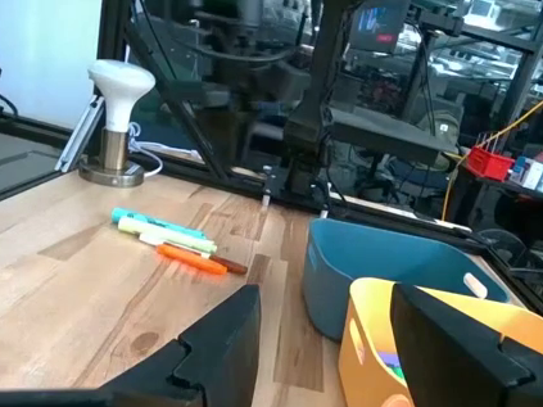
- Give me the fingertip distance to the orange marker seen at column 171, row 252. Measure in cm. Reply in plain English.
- Around 39.6 cm, I'd say.
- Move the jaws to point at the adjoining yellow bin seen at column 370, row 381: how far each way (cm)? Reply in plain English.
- Move 4.7 cm right and 14.1 cm down to align with the adjoining yellow bin seen at column 370, row 381.
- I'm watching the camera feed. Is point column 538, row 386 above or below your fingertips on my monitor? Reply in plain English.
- In the frame, point column 538, row 386 is below the fingertips.
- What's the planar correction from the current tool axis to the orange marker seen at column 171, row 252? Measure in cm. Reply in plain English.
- To center the orange marker seen at column 171, row 252 on the tool axis, the gripper moves 14.3 cm left and 13.6 cm down.
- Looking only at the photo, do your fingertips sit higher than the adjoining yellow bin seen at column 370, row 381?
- Yes.
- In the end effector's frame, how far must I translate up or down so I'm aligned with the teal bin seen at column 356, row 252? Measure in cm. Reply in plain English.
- In the end effector's frame, the vertical correction needed to align with the teal bin seen at column 356, row 252 is 14.9 cm down.
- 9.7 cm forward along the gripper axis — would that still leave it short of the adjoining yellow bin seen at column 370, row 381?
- yes
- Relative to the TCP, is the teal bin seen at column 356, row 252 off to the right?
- yes
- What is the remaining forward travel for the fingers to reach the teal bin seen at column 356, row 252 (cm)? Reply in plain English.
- Approx. 37.3 cm.
